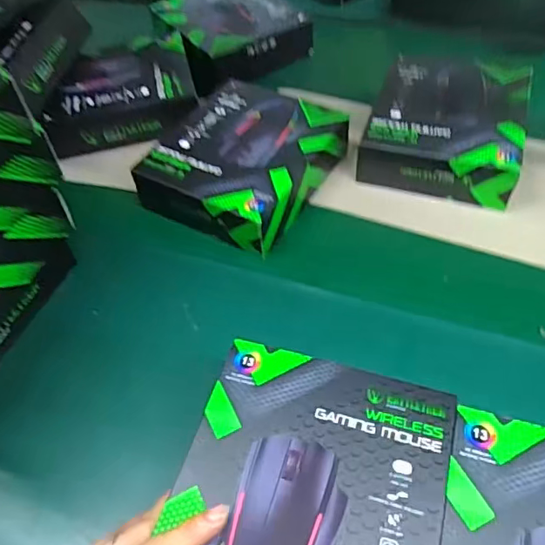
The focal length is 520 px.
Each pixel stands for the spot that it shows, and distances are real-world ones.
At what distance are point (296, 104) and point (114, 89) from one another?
221 mm

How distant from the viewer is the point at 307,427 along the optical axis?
336 millimetres

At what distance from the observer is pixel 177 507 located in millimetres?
311

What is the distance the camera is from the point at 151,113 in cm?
61.4

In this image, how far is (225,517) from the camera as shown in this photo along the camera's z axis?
0.982 feet

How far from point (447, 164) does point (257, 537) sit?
381 mm

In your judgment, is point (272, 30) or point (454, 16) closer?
point (272, 30)

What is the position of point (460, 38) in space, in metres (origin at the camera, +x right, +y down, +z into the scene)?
(0.276, -0.344, 0.769)

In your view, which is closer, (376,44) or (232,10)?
(232,10)

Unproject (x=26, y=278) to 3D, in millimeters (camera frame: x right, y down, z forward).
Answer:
(-203, 5, 432)

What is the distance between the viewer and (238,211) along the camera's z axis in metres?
0.482

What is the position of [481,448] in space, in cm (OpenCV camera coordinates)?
(12.8, 10.8, 32.1)

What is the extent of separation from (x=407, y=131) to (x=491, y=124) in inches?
3.36

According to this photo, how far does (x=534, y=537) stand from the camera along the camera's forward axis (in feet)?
0.954

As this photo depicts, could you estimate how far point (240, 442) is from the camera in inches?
13.13

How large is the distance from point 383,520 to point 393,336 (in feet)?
0.539

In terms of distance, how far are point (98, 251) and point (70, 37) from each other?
0.944 ft

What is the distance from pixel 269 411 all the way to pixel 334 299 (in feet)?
0.461

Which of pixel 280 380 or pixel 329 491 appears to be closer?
pixel 329 491

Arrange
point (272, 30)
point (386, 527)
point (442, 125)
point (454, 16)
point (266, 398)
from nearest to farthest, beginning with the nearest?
1. point (386, 527)
2. point (266, 398)
3. point (442, 125)
4. point (272, 30)
5. point (454, 16)

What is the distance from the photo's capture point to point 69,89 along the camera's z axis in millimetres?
621

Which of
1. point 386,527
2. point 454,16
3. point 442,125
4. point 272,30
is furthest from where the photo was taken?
point 454,16

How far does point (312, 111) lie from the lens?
571mm
